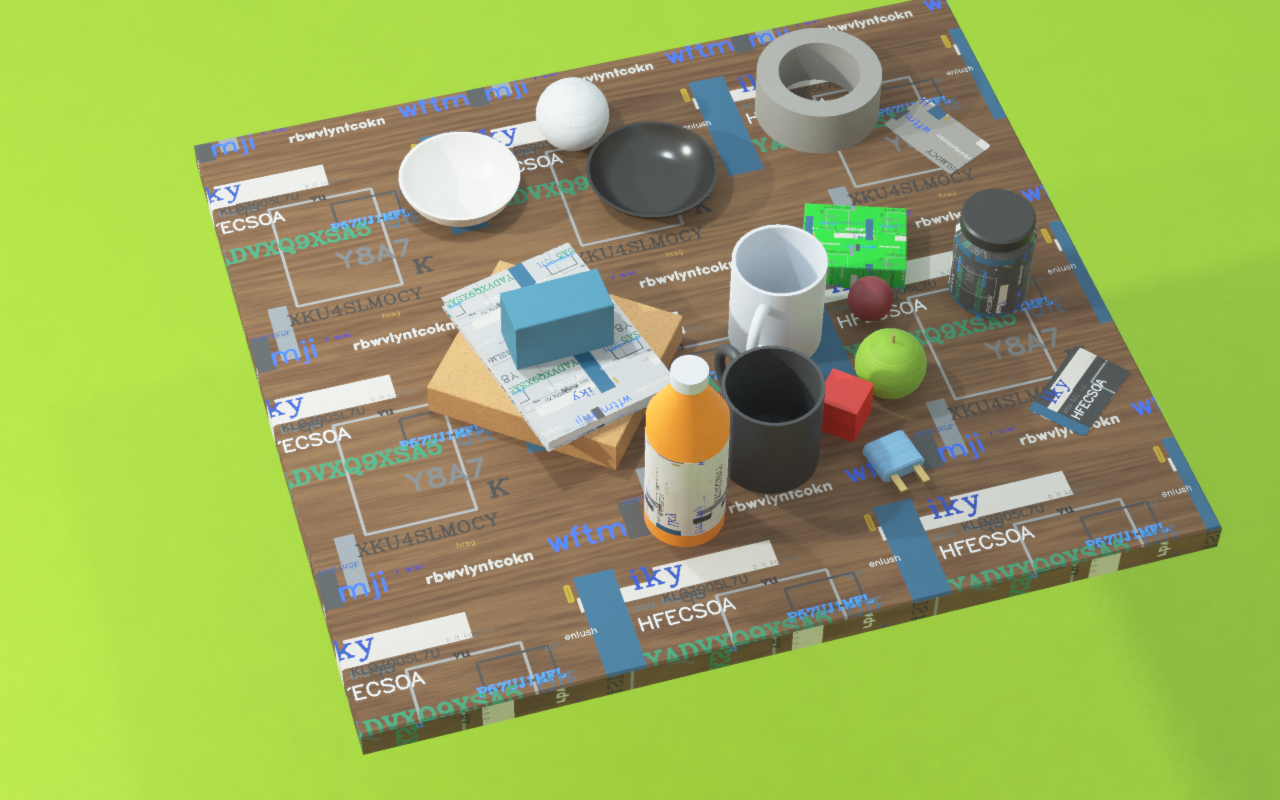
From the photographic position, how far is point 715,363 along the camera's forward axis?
8.289ft

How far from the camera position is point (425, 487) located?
250.1 centimetres

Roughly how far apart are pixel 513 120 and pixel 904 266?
40.5 cm

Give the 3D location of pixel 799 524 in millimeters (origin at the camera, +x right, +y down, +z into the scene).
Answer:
(132, 103, 2481)

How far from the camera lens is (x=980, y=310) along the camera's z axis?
2614 millimetres

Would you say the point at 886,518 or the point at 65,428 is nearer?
the point at 886,518

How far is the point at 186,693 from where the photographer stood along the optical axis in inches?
125.86

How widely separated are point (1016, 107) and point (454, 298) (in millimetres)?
1378

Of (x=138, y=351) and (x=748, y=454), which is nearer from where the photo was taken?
(x=748, y=454)

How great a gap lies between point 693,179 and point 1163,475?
20.21 inches

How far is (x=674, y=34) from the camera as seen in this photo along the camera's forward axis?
151.22 inches

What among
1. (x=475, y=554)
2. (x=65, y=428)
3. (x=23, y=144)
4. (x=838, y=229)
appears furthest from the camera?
(x=23, y=144)

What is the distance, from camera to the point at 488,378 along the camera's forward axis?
2.53m

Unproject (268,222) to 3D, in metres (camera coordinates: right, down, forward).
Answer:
(-0.334, -0.160, 2.688)

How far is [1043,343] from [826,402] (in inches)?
8.75

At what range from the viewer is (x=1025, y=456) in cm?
252.8

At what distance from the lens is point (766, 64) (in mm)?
2754
